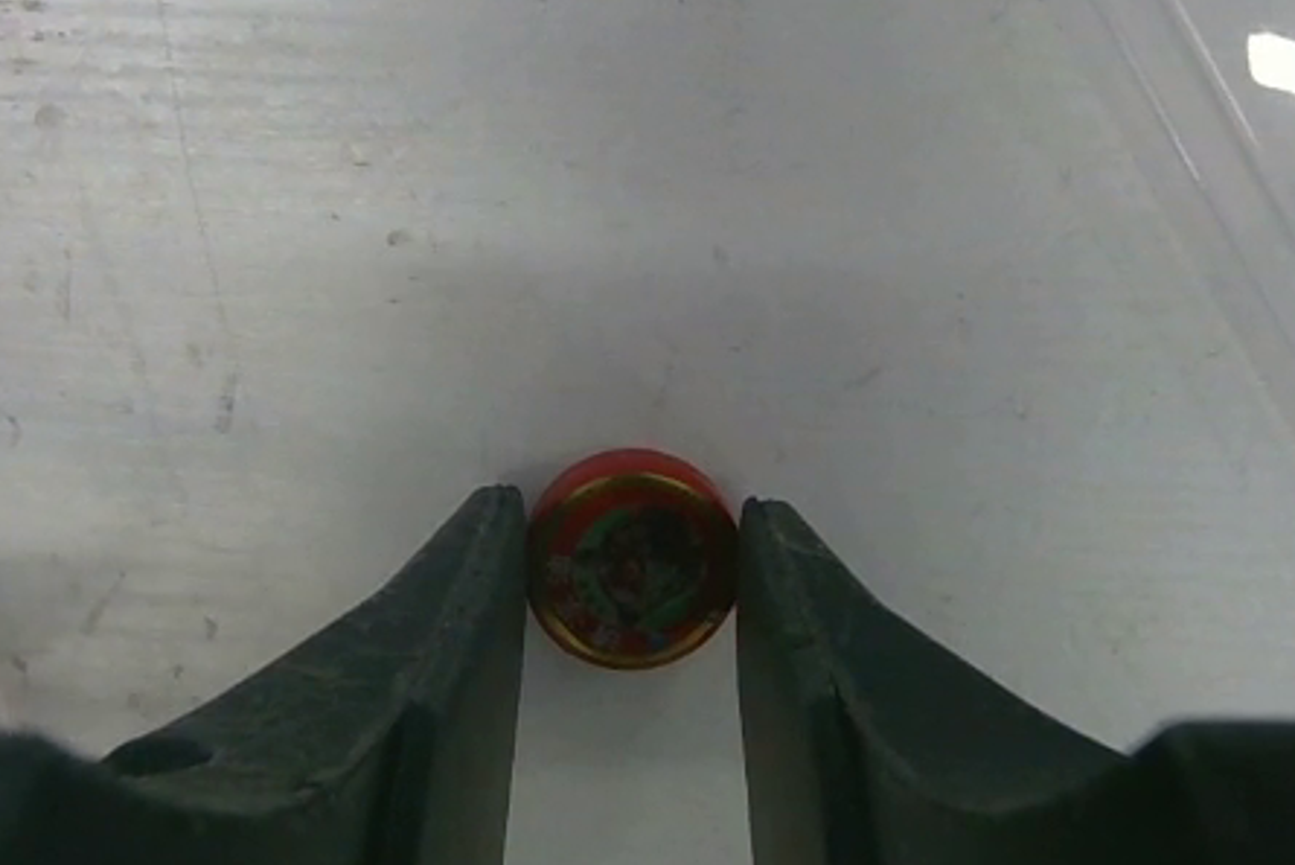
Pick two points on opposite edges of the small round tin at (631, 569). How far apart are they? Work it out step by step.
Actual size ≈ 2.6 cm
Opposite edges: (631, 449), (631, 668)
Size in the image = 668 − 449 = 219 px
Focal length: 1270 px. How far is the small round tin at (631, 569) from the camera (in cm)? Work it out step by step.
Distance from the camera = focal length × actual size / size in the image = 1270 × 2.6 / 219 = 15.1 cm
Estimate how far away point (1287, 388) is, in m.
0.16
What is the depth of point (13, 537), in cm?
14.6
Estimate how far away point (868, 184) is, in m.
0.15
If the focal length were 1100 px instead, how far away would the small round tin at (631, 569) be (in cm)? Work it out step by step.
Distance from the camera = focal length × actual size / size in the image = 1100 × 2.6 / 219 = 13.1 cm
